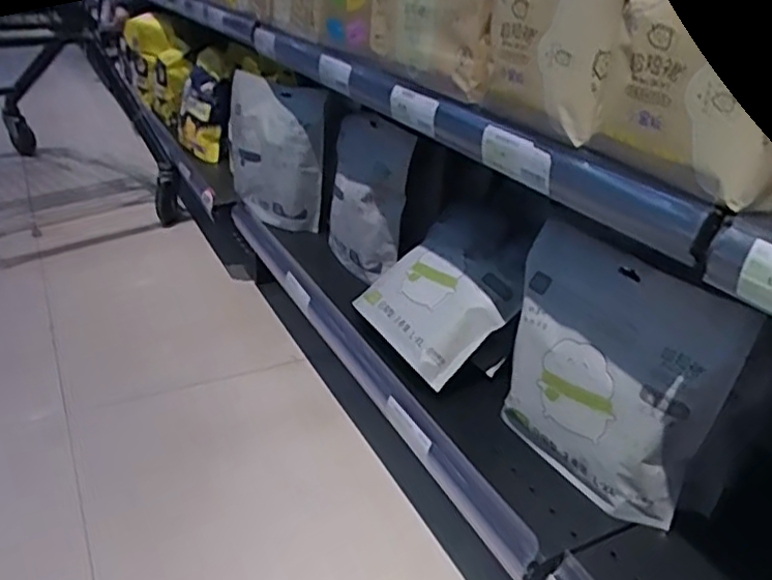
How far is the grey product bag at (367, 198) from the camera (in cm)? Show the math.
Edges: (380, 117), (355, 275)
True span ≈ 23.3 cm
Apparent span = sqrt((380 - 355)^2 + (275 - 117)^2) = 160 px
Focal length ≈ 660 px
Depth = focal length * true span / apparent span = 660 * 23.3 / 160 = 96.1 cm
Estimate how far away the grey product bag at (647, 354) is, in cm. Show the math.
Edges: (699, 287), (599, 508)
True span ≈ 22.4 cm
Apparent span = sqrt((699 - 599)^2 + (508 - 287)^2) = 243 px
Depth = focal length * true span / apparent span = 660 * 22.4 / 243 = 60.8 cm
